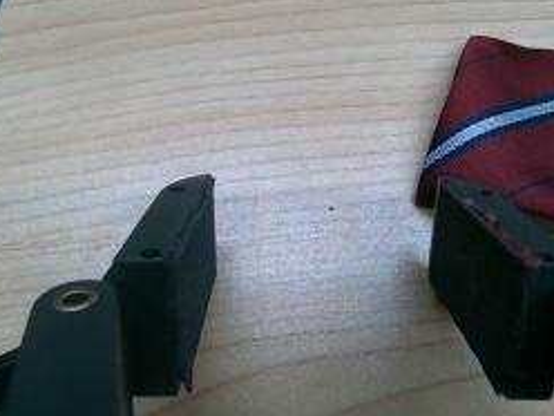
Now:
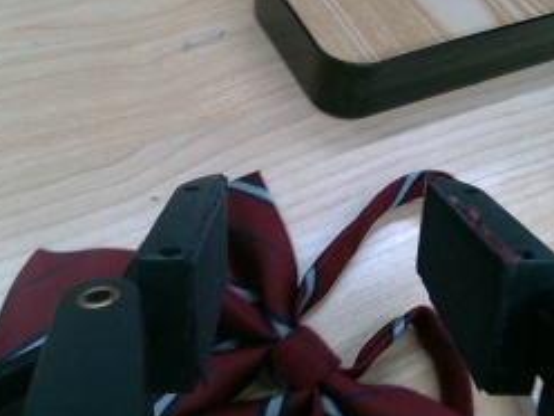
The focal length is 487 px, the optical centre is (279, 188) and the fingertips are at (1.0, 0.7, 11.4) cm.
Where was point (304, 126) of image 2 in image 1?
out of view
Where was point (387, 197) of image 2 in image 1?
out of view
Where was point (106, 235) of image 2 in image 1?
[539, 43]
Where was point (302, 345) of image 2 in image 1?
out of view
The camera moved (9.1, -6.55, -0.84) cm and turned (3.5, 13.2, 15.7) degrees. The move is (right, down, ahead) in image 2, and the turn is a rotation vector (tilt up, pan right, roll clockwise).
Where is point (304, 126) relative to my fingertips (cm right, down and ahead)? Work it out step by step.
Match in image 1: out of view, so can't triangulate
Depth by eye ≈ 20.5 cm
Right of the camera = (x - centre x) · depth / focal length = (304 - 279) · 20.5 / 487 = 1.1 cm
Down from the camera = (y - centre y) · depth / focal length = (126 - 188) · 20.5 / 487 = -2.6 cm
Offset = (right, down, depth) - fingertips = (1.1, -2.6, 20.5) - (1.0, 0.7, 11.4) = (0.1, -3.3, 9.1) cm
If I closed now, would that point be between the fingertips? no
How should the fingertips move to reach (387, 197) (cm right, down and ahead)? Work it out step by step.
Match in image 1: out of view, so can't triangulate
Depth by eye ≈ 17.6 cm
Right of the camera = (x - centre x) · depth / focal length = (387 - 279) · 17.6 / 487 = 3.9 cm
Down from the camera = (y - centre y) · depth / focal length = (197 - 188) · 17.6 / 487 = 0.3 cm
Offset = (right, down, depth) - fingertips = (3.9, 0.3, 17.6) - (1.0, 0.7, 11.4) = (2.9, -0.4, 6.2) cm
If I closed now, would that point be between the fingertips? no
